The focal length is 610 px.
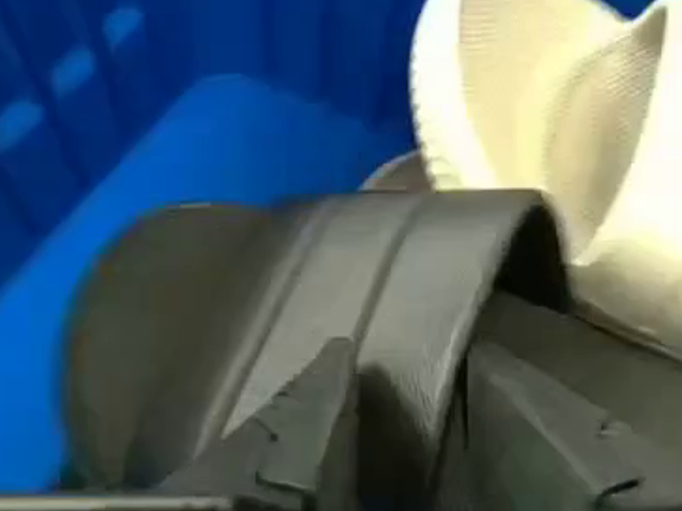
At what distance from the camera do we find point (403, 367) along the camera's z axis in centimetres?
9.5

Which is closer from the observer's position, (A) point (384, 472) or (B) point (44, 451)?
(A) point (384, 472)

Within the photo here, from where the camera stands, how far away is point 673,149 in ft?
0.38

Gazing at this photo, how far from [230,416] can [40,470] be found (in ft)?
0.47

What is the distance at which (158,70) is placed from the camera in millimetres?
292

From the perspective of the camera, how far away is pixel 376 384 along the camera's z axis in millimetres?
97

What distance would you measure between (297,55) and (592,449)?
0.26 meters

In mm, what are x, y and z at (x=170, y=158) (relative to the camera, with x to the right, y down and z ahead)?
(-80, -46, 291)

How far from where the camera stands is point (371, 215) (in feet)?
0.39

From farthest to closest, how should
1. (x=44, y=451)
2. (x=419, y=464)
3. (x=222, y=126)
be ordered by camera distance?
1. (x=222, y=126)
2. (x=44, y=451)
3. (x=419, y=464)

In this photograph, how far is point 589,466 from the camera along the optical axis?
6.2 cm

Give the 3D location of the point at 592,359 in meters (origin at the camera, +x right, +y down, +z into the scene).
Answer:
(0.044, 0.018, 0.103)

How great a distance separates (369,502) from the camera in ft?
0.30

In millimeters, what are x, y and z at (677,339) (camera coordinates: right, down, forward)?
(66, 16, 117)

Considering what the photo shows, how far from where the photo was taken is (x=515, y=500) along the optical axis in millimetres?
79

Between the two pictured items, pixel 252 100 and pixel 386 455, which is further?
pixel 252 100

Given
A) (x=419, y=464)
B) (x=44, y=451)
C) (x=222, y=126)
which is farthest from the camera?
(x=222, y=126)

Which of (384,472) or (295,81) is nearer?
(384,472)

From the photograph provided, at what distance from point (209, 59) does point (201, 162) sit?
0.183 feet

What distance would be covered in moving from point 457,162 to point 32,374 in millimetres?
191

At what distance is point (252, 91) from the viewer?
1.019 ft

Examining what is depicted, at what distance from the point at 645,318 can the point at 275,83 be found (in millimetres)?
234

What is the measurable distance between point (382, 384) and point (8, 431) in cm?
18.5
